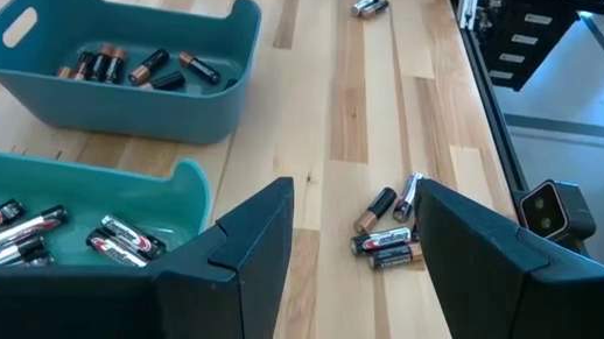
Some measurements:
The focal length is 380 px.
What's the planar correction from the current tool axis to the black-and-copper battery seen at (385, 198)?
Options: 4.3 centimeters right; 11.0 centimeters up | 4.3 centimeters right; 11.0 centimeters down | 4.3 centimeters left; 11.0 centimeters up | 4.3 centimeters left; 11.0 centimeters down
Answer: 4.3 centimeters right; 11.0 centimeters down
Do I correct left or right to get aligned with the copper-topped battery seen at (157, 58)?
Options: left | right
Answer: left
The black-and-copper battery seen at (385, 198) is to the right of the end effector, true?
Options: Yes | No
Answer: Yes
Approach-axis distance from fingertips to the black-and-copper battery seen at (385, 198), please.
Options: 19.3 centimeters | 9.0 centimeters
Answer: 19.3 centimeters
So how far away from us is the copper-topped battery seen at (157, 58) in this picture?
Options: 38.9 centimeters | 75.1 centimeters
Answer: 38.9 centimeters
